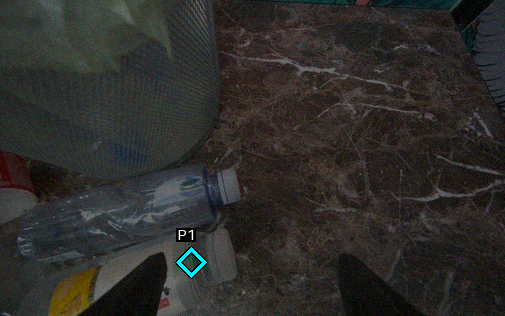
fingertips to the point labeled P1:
0.062 m.
